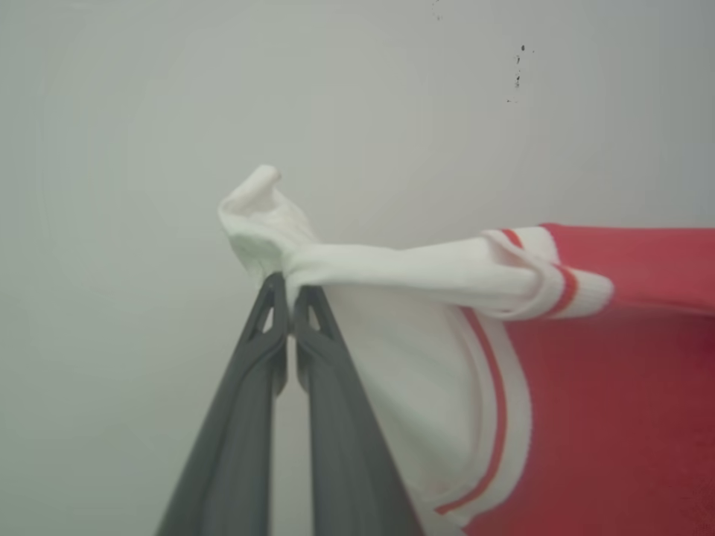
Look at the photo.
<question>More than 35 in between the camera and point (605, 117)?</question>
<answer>No</answer>
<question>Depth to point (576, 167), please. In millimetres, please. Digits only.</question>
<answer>380</answer>
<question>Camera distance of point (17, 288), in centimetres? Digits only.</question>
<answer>30.3</answer>
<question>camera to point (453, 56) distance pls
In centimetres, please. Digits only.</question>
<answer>34.9</answer>
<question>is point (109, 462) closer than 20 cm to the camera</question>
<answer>No</answer>
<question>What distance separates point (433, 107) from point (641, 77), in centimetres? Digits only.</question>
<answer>20.7</answer>
